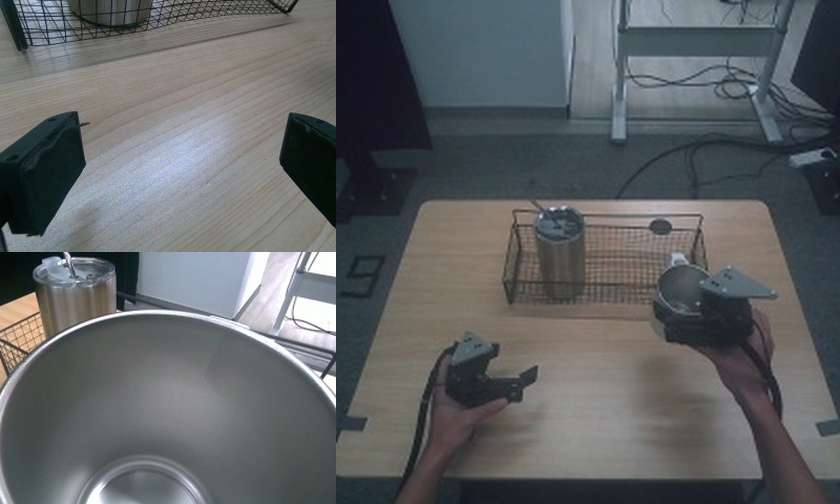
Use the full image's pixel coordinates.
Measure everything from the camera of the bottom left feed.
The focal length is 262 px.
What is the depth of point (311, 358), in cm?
159.2
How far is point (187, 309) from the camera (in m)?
1.889
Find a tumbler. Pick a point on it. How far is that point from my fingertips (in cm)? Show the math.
Where the fingertips would meet: pixel (155, 410), depth ≈ 11.2 cm
Tumbler: pixel (74, 293), depth ≈ 25.3 cm
Forward = object depth - fingertip depth = 25.3 - 11.2 = 14.1 cm
Right of the fingertips ≈ -6.7 cm
Down from the fingertips ≈ -10.6 cm
Total distance = √(forward² + right² + down²) = √(14.1² + (-6.7)² + (-10.6)²) = 18.9 cm
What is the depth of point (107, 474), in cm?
12.1
